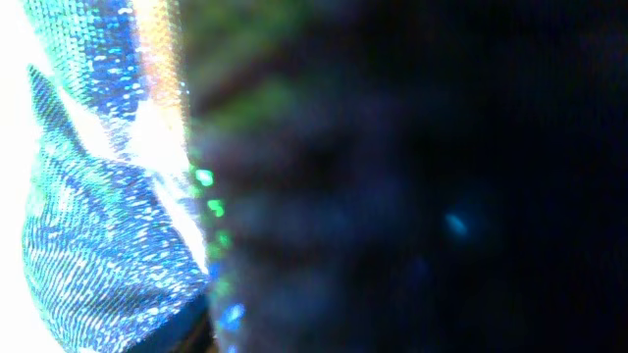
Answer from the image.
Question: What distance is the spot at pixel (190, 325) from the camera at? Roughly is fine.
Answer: 6 cm

